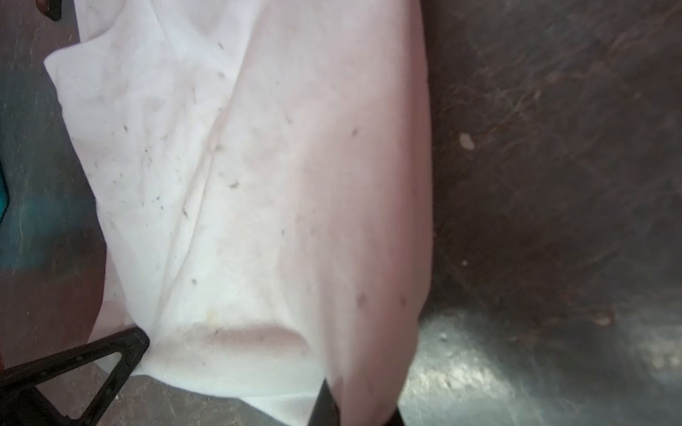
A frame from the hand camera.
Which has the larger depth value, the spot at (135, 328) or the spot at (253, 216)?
the spot at (135, 328)

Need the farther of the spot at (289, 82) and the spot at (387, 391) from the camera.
the spot at (289, 82)

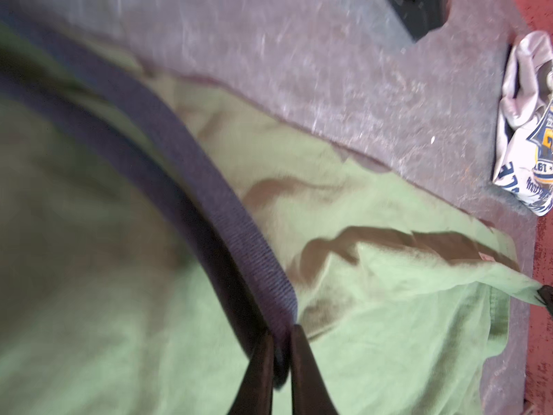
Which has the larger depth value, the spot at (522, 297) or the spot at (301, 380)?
the spot at (522, 297)

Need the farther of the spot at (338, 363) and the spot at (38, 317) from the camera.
the spot at (338, 363)

